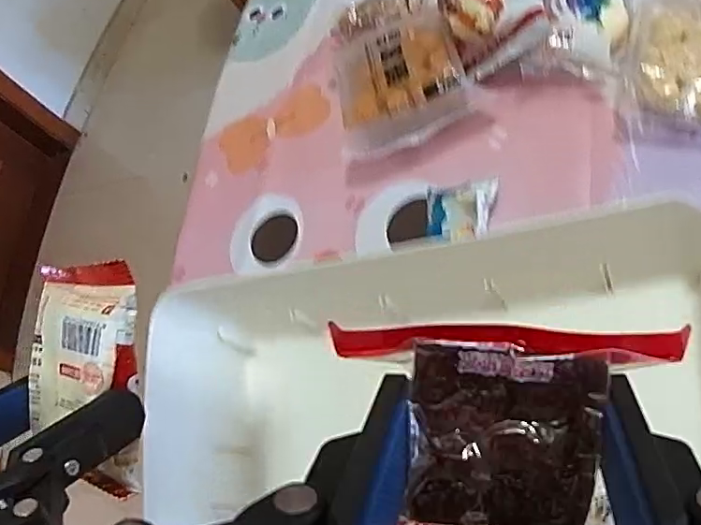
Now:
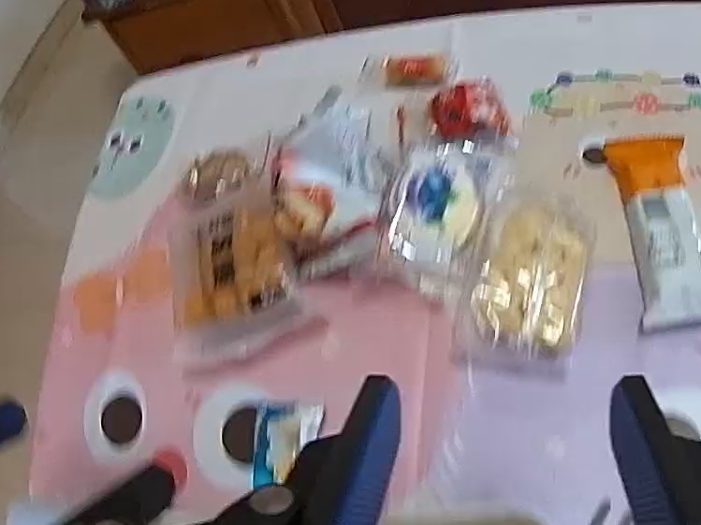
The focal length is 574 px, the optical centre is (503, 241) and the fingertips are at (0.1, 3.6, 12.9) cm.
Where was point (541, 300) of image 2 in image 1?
[695, 74]
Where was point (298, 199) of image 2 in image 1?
[470, 0]
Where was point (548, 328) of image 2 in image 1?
out of view
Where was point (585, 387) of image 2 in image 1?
out of view
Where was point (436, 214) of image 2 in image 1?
[593, 14]
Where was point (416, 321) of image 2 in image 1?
[577, 111]
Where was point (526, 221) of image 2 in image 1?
[672, 19]
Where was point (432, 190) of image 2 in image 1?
out of view
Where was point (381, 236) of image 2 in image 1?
[549, 26]
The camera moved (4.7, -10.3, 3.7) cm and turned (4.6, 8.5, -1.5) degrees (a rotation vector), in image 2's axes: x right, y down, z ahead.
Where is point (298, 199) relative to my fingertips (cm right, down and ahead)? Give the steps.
Same point in image 1: (470, 0)
Lens distortion: too large to triangulate
Depth by eye ≈ 31.0 cm
Right of the camera ≈ -11.7 cm
Down from the camera ≈ -2.3 cm
Offset = (right, down, depth) - fingertips = (-11.7, -2.3, 31.0) - (0.1, 3.6, 12.9) = (-11.8, -5.9, 18.1) cm
Between the fingers? no
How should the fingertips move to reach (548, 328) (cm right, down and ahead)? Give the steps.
Same point in image 1: out of view, so can't triangulate
Depth by eye ≈ 29.9 cm
Right of the camera = (x - centre x) × depth / focal length = (548 - 503) × 29.9 / 574 = 2.3 cm
Down from the camera = (y - centre y) × depth / focal length = (328 - 241) × 29.9 / 574 = 4.5 cm
Offset = (right, down, depth) - fingertips = (2.3, 4.5, 29.9) - (0.1, 3.6, 12.9) = (2.2, 0.9, 17.0) cm
Between the fingers? no
